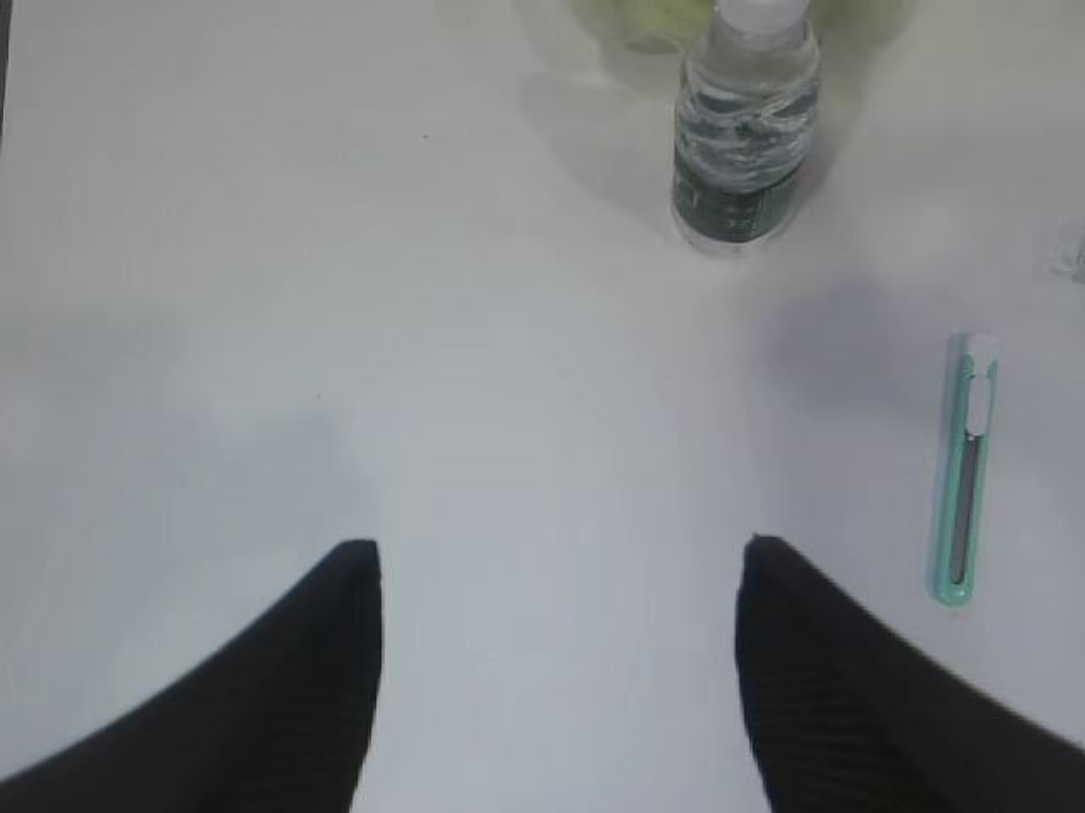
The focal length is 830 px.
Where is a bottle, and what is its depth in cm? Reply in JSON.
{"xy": [751, 77], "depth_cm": 30.7}
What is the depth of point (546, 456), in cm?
42.5
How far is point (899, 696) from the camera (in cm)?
7.9
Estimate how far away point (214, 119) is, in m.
0.510
